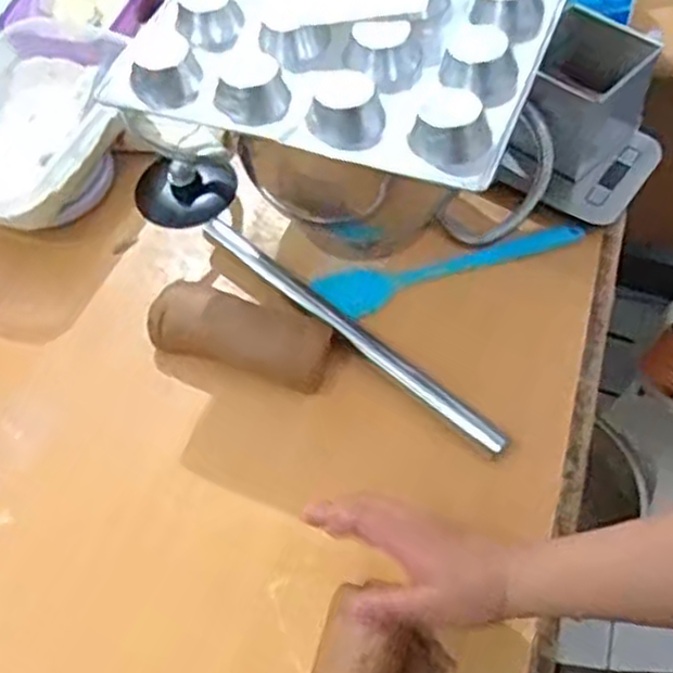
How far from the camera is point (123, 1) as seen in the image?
0.943 meters

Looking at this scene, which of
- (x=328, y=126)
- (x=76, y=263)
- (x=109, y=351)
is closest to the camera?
(x=328, y=126)

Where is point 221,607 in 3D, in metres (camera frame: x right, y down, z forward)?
(-0.088, 0.208, 0.622)

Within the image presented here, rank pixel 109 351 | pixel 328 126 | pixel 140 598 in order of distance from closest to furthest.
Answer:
pixel 328 126 < pixel 140 598 < pixel 109 351

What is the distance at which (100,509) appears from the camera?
661 mm

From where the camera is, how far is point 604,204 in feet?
2.577

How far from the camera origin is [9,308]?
0.779 meters

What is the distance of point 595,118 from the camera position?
2.624 ft

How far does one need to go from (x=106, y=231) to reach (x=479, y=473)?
43.6 centimetres

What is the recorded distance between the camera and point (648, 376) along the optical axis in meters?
1.054

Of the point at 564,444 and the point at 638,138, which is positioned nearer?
the point at 564,444

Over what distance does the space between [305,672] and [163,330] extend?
1.026 feet

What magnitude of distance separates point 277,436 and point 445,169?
0.271 meters

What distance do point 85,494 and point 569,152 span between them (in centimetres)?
53.9

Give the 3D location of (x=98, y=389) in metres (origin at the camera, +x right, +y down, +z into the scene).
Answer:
(-0.208, 0.046, 0.706)

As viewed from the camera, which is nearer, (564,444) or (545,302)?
(564,444)

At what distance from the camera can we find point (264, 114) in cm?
57.9

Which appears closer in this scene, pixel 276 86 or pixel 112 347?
pixel 276 86

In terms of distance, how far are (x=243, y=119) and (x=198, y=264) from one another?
0.739 feet

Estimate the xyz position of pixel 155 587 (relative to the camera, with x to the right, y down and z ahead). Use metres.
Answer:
(-0.142, 0.197, 0.635)

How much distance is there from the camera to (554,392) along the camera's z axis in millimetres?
711

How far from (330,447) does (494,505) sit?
138 mm

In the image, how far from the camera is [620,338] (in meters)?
1.507
